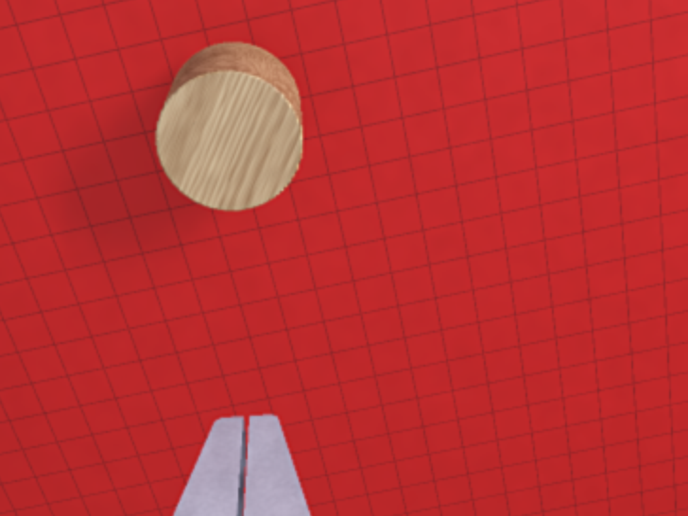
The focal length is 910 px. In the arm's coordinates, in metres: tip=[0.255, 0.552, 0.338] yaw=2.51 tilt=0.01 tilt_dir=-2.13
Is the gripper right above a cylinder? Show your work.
Cylinder: pixel (231, 127)
Spot straight below the gripper: (268, 47)
Gap right in the image ≈ -0.014 m
Gap up in the image ≈ -0.018 m
Image right, in the arm's axes = (cos(yaw), sin(yaw)) = (cos(2.51), sin(2.51)) = (-0.807, 0.590)
Image up, in the arm's axes = (-sin(yaw), cos(yaw)) = (-0.590, -0.807)
Move = gap right * image right + gap up * image up = -0.014 * (-0.807, 0.590) + (-0.018) * (-0.590, -0.807) = (0.022, 0.006) m
Goal = tip + move = (0.255, 0.552) + (0.022, 0.006) = (0.277, 0.558) m
Distance to move = sqrt(0.022^2 + 0.006^2) = 0.023 m
Lined up (within 0.02 m)? 0.023 >= 0.02, so no
